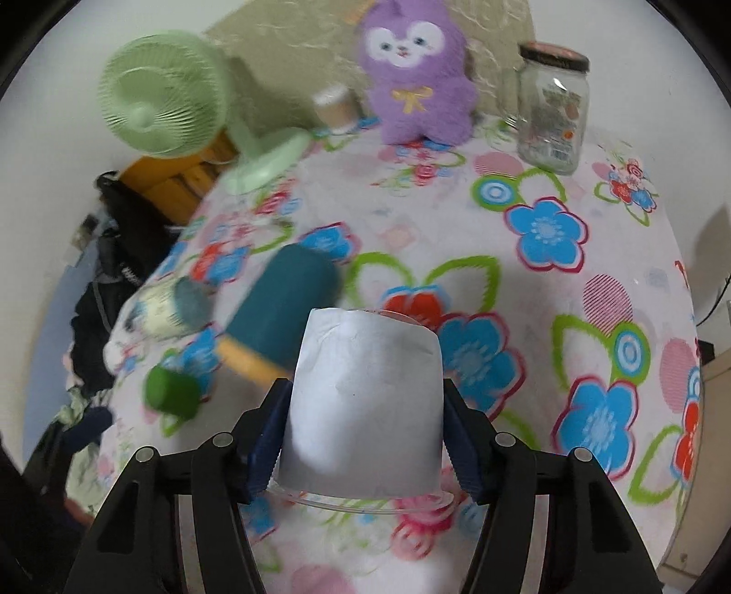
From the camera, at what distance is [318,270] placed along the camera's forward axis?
21.2 centimetres

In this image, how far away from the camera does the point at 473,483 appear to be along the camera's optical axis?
6.6cm

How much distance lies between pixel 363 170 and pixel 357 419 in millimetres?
318

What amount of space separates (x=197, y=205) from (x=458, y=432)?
92.9 centimetres

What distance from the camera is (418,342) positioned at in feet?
0.325

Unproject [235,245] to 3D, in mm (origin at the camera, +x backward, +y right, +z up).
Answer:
(-338, -170, 90)

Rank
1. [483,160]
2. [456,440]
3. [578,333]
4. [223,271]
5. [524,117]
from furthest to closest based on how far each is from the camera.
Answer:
[223,271]
[483,160]
[524,117]
[578,333]
[456,440]

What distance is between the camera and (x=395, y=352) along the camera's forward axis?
0.094 meters

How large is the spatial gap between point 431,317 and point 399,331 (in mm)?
121

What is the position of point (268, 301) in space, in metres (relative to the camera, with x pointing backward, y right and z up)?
(-0.199, -0.070, 0.009)

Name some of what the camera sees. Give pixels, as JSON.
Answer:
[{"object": "white paper-wrapped clear cup", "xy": [366, 402]}]

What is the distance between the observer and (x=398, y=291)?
230mm

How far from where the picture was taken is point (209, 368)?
0.263m

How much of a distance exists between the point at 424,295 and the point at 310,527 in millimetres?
206

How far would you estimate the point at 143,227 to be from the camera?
2.321 ft

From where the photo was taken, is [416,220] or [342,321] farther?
[416,220]

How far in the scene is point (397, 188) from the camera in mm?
287

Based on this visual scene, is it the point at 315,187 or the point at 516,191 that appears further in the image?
the point at 315,187
